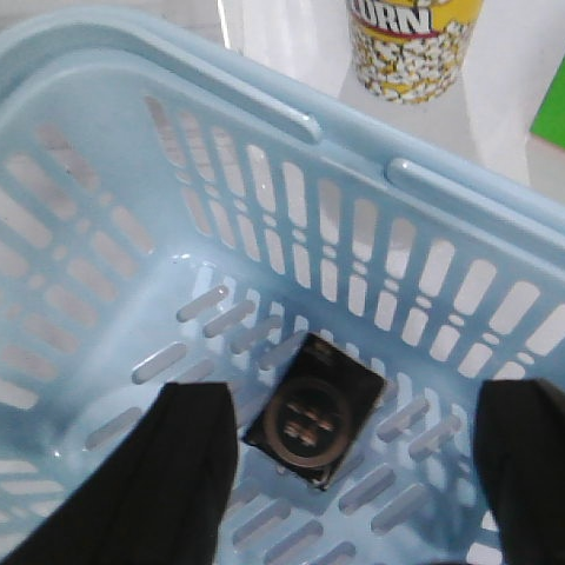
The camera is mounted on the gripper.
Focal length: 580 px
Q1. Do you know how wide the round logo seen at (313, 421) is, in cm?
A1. Around 5.0 centimetres.

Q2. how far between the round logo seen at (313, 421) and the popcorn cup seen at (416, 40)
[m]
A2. Around 0.252 metres.

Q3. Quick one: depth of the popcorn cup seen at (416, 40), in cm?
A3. Around 38.4 centimetres.

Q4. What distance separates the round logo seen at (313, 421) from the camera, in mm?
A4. Around 340 millimetres.

